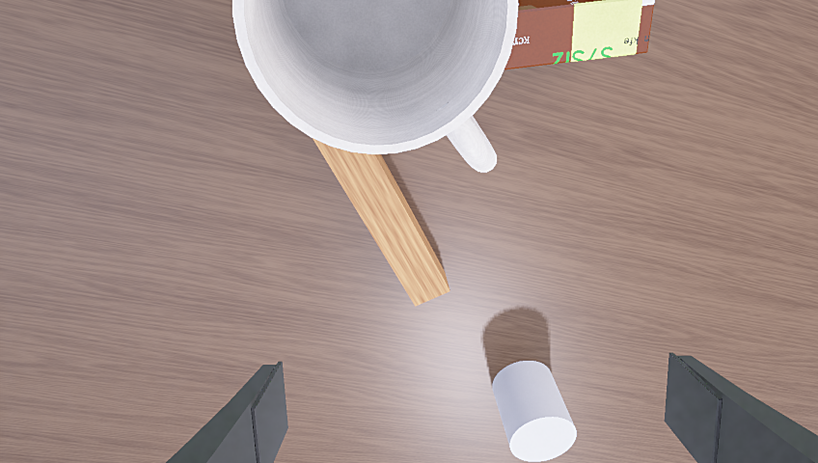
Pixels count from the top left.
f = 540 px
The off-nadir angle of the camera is 32 deg.
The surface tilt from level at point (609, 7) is 2 deg.
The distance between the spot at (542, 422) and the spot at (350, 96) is 23 centimeters.
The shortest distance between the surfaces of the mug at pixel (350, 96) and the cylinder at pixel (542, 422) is 18 centimeters.
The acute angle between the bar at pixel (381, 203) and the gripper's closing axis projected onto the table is 67 deg.
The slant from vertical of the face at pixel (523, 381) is 0 deg.
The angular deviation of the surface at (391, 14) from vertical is 90 deg.
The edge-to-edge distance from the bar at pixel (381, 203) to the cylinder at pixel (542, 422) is 9 centimeters.
